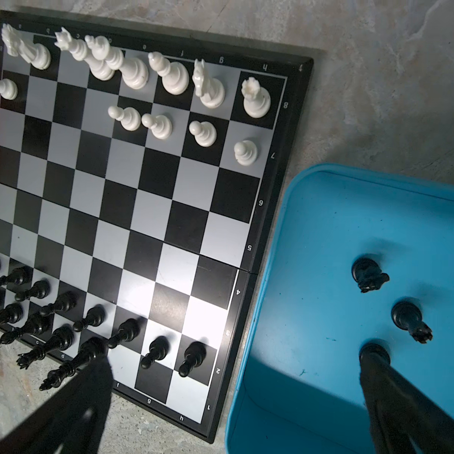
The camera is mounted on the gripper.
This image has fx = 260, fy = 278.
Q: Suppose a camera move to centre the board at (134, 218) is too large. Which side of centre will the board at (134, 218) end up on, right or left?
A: right
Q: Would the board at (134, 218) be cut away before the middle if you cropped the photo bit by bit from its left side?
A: yes
